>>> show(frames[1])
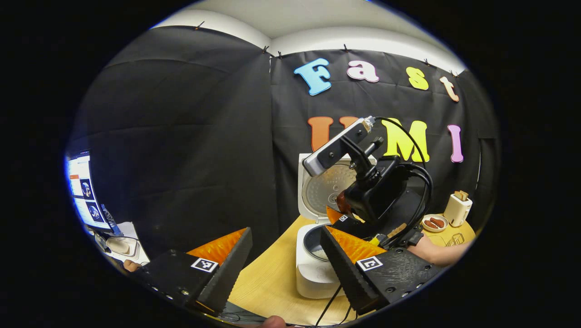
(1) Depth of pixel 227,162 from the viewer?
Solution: 27.1 inches
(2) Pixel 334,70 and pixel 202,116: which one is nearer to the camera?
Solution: pixel 202,116
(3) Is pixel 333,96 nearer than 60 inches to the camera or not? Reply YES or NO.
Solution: YES
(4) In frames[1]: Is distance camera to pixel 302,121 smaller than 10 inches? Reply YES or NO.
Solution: NO
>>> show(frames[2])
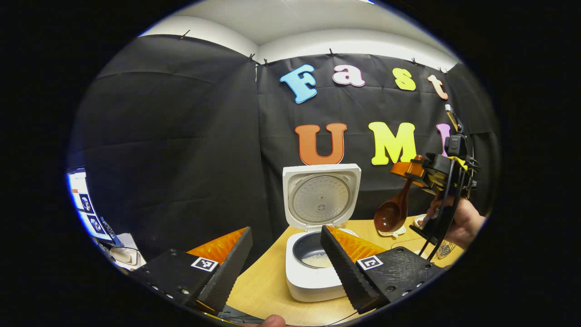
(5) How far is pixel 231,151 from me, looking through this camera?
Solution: 29.6 inches
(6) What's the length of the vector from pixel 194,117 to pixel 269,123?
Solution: 18.7 inches
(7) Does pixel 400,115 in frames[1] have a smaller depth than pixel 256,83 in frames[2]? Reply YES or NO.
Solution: YES
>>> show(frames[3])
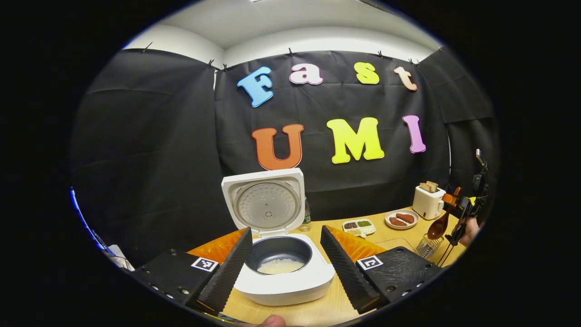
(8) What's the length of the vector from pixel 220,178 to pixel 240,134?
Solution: 13.2 inches
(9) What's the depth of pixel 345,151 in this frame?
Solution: 30.3 inches
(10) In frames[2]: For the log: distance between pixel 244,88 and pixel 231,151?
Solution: 19.3 inches
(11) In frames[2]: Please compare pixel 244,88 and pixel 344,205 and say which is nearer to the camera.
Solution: pixel 344,205
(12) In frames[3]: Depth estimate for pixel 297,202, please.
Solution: 16.0 inches
